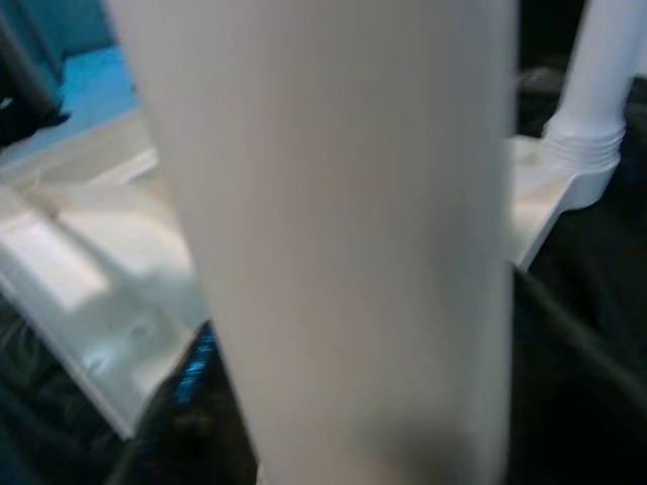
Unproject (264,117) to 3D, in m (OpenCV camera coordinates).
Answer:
(-0.007, -0.014, 0.049)

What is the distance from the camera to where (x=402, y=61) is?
0.05 m

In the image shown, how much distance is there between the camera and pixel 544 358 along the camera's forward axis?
0.06m

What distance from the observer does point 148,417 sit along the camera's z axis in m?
0.06

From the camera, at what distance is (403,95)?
48 millimetres

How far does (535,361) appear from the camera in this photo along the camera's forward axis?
62 millimetres

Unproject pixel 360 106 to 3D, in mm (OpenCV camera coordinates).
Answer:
(4, -15, 47)

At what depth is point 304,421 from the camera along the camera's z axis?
56mm

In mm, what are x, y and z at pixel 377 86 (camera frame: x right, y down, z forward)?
(6, -18, 47)

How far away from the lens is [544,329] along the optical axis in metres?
0.06

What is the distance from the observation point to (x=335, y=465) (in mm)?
58

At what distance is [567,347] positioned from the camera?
61 mm

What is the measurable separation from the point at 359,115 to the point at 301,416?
0.04 metres
